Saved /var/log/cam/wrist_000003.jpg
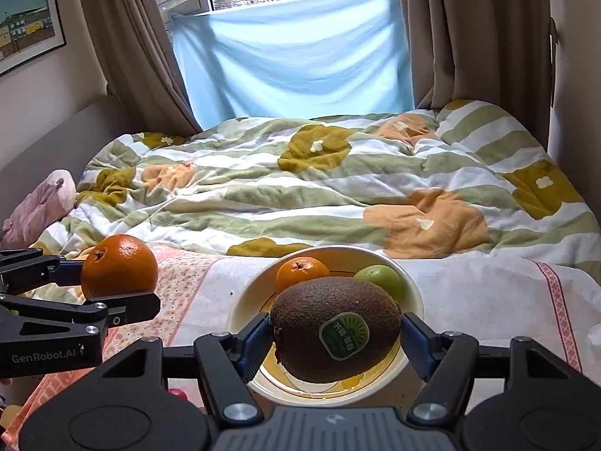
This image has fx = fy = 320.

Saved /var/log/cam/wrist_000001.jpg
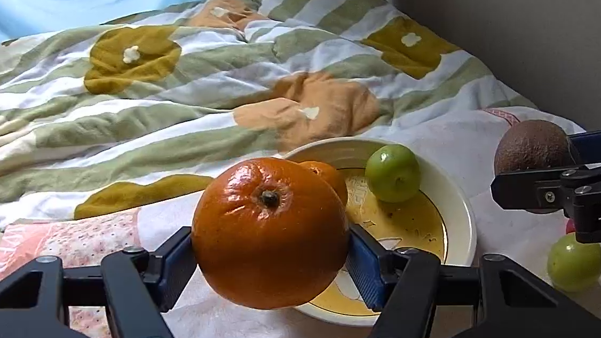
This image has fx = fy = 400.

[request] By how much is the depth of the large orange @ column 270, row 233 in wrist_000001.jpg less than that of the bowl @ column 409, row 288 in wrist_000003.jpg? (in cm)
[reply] 19.9 centimetres.
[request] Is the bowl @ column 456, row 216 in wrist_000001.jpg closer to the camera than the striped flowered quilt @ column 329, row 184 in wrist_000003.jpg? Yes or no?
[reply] Yes.
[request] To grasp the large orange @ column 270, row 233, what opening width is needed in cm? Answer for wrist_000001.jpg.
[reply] 5.2 centimetres.
